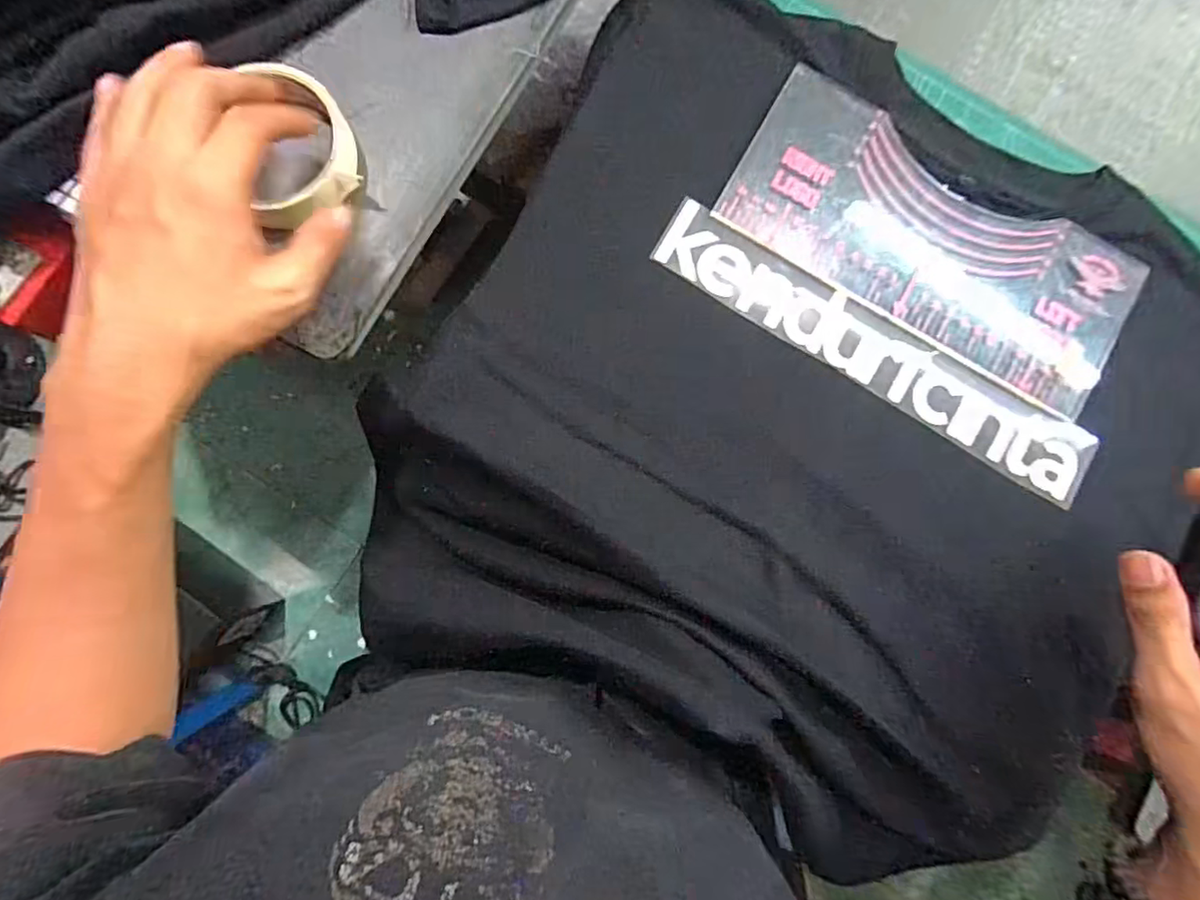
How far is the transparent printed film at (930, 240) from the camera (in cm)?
37.2
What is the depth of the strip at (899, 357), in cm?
36.5
